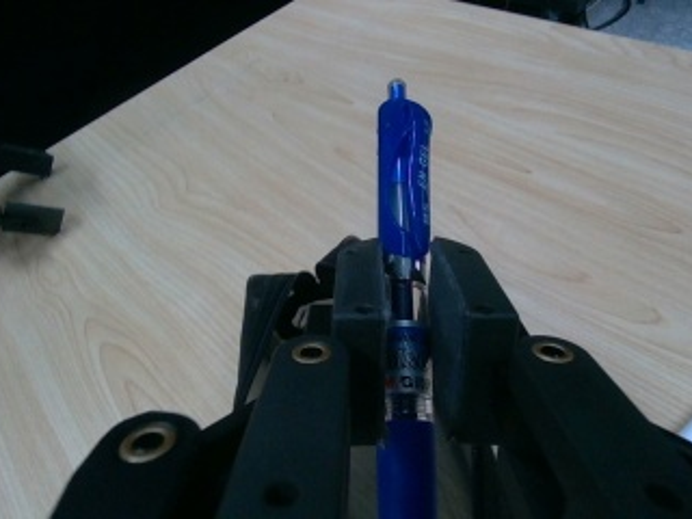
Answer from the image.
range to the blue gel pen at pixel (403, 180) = 11.1 cm
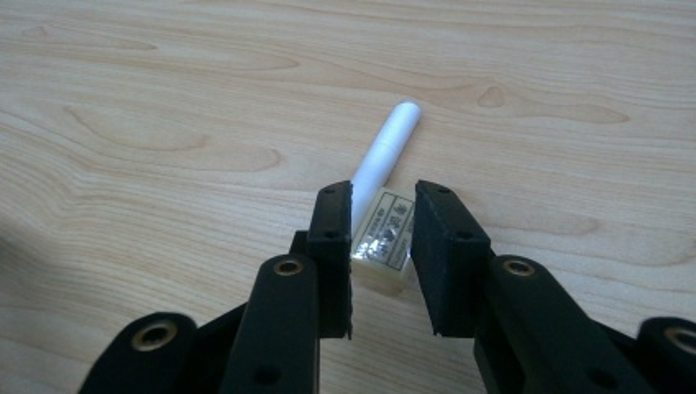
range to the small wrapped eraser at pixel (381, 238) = 12.8 cm
